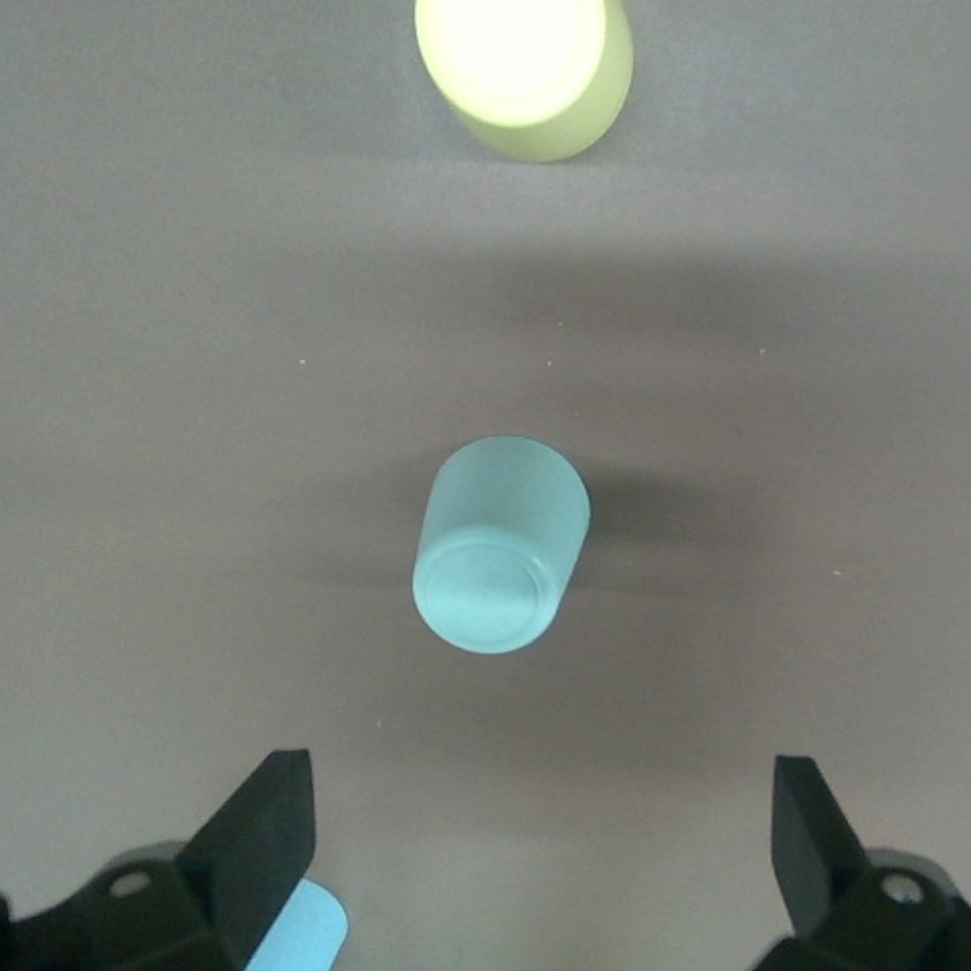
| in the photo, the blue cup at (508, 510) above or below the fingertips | above |
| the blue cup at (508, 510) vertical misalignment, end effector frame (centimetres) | up: 3.4 |
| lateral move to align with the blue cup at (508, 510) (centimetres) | left: 2.4 |
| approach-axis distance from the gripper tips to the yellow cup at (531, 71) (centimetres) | 8.8 |
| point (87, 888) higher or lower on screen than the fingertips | lower |
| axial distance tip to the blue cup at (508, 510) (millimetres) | 150 |
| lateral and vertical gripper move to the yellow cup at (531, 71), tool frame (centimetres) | left: 0.9 / up: 17.5 |
